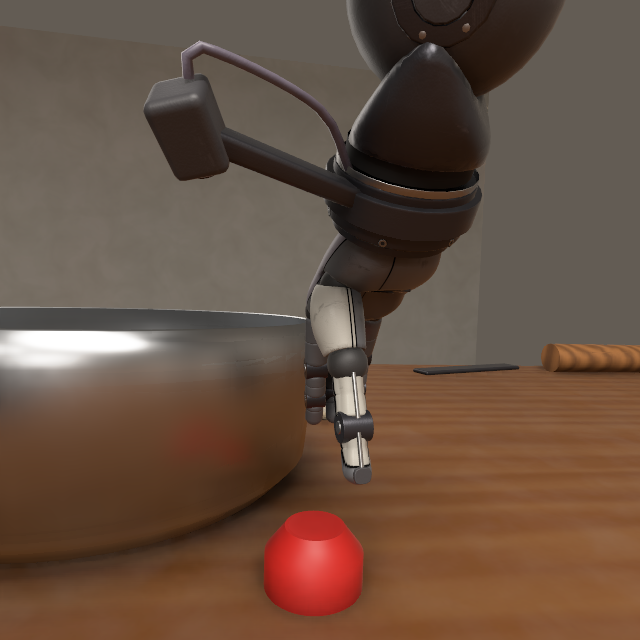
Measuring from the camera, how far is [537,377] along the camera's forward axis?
3.298ft

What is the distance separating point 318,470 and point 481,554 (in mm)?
169

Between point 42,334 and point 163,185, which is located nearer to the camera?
point 42,334

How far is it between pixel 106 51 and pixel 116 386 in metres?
5.573

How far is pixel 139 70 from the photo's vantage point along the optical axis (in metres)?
4.665

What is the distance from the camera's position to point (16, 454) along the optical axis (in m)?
0.238

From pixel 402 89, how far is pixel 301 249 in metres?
4.961

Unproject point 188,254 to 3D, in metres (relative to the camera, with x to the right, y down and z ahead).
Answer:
(-1.418, -0.706, 4.844)

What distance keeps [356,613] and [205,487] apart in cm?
11.6

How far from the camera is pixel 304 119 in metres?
4.969

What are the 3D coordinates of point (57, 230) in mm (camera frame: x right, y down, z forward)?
(-2699, -920, 4619)

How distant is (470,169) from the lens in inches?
6.36

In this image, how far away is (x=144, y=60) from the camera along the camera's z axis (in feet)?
15.314

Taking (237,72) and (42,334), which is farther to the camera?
(237,72)

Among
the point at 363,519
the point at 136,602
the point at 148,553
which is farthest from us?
the point at 363,519

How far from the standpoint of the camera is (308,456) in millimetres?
457

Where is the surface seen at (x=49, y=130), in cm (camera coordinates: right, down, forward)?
(-274.3, -192.2, 455.7)

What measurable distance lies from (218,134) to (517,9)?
9.1 cm

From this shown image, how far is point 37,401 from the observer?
0.236 metres

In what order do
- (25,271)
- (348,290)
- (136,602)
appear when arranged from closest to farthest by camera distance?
(348,290) < (136,602) < (25,271)

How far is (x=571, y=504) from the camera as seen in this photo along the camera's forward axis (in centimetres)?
36.7

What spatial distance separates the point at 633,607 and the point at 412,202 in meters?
0.253

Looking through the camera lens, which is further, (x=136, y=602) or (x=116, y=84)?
(x=116, y=84)
